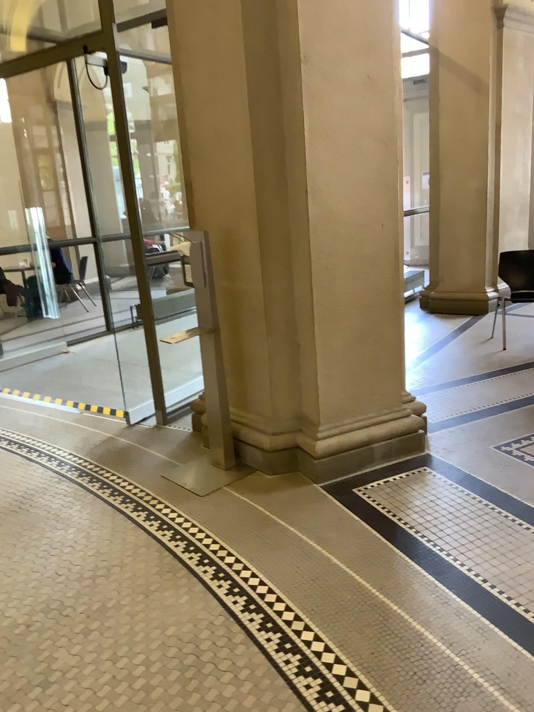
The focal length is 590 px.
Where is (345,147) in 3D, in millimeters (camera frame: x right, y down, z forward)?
(373, -1004, 2885)

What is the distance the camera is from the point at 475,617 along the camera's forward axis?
2.09 meters

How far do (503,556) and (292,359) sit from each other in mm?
1391

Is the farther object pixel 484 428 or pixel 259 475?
pixel 484 428

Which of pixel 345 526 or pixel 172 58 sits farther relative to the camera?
pixel 172 58

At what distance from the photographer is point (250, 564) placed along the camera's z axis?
2486 mm

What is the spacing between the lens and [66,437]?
4.03 meters

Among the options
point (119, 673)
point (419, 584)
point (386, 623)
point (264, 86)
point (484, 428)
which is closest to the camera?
point (119, 673)

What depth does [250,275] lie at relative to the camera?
317 cm

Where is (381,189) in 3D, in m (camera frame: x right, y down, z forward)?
(0.59, -0.86, 3.08)

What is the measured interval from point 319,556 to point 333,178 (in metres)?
1.75

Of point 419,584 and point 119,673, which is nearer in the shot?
point 119,673

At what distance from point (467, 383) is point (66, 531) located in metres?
2.97

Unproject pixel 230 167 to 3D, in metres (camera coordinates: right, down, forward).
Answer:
(-0.19, -0.96, 3.06)

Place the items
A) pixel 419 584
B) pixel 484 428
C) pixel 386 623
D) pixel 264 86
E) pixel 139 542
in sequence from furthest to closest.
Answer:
pixel 484 428 → pixel 264 86 → pixel 139 542 → pixel 419 584 → pixel 386 623

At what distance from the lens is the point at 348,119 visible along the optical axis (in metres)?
2.87

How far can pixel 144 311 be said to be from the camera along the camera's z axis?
13.3ft

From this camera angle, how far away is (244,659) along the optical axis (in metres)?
1.98

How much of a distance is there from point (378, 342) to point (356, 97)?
1267 millimetres

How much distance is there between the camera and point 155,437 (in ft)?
13.0

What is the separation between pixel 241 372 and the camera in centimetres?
342

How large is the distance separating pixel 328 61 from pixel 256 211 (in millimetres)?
772

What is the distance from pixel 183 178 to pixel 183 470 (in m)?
1.68
